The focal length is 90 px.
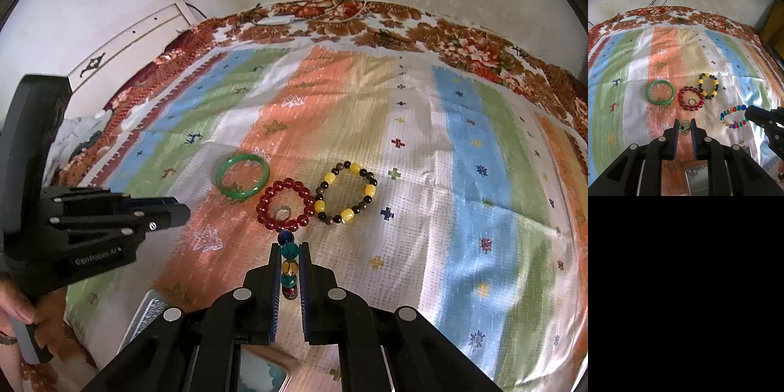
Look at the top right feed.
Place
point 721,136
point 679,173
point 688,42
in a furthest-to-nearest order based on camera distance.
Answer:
1. point 688,42
2. point 721,136
3. point 679,173

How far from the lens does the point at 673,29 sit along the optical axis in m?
0.407

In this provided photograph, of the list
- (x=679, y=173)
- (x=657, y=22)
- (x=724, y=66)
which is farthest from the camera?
(x=657, y=22)

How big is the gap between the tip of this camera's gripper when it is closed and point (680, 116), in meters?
0.088

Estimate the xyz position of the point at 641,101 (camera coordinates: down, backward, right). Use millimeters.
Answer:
(7, -215, -111)

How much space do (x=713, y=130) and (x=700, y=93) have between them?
10.6 centimetres

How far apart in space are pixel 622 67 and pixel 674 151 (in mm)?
308

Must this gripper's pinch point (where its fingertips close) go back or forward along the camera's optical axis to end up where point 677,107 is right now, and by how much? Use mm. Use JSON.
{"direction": "forward", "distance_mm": 97}

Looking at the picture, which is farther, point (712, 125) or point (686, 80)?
point (686, 80)

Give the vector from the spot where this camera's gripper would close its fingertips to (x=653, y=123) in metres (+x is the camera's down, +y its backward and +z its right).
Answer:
(0.020, -0.066, -0.072)

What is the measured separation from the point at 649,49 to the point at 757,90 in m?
0.488

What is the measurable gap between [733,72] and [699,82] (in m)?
0.167

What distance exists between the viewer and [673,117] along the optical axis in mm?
214

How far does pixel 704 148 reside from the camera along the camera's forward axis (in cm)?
7.0

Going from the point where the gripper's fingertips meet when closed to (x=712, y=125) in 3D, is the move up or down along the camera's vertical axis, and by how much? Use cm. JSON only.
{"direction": "down", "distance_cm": 3.1}

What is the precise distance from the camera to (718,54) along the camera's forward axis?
1.164 feet

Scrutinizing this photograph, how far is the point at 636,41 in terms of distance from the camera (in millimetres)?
317

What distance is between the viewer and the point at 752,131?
21.8 centimetres

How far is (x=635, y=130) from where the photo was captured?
177mm

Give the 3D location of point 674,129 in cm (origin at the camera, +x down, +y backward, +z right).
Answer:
(3.4, -9.4, -1.2)

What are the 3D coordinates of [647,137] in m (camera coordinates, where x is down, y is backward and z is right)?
(0.086, -0.178, -0.083)

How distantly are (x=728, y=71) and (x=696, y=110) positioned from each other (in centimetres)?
20.2

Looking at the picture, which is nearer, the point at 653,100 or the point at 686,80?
the point at 653,100

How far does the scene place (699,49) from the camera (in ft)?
1.155

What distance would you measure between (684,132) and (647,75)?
0.208m

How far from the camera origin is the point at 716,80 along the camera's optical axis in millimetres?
279

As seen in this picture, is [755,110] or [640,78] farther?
[640,78]
